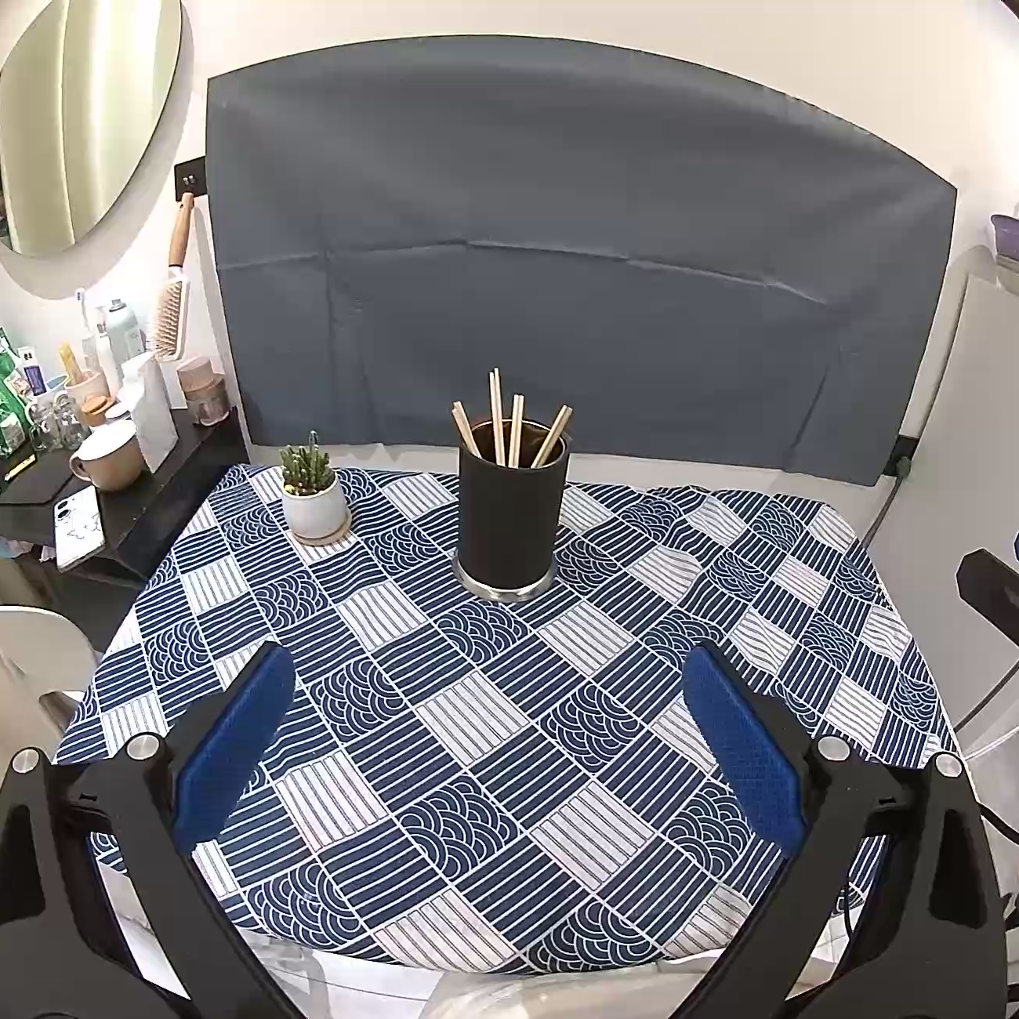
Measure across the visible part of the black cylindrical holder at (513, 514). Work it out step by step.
True size ≈ 9.8 cm
Edge pixels: (458, 506), (558, 519)
Apparent size = sqrt((558 - 458)^2 + (519 - 506)^2) = 101 px
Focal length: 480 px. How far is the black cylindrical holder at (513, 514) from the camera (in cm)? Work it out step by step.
Distance from the camera = focal length * true size / apparent size = 480 * 9.8 / 101 = 46.6 cm
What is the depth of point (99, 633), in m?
0.512
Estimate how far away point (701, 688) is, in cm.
9.8
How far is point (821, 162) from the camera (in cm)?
40.1
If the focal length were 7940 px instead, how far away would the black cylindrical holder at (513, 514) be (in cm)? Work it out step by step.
Distance from the camera = focal length * true size / apparent size = 7940 * 9.8 / 101 = 770.4 cm
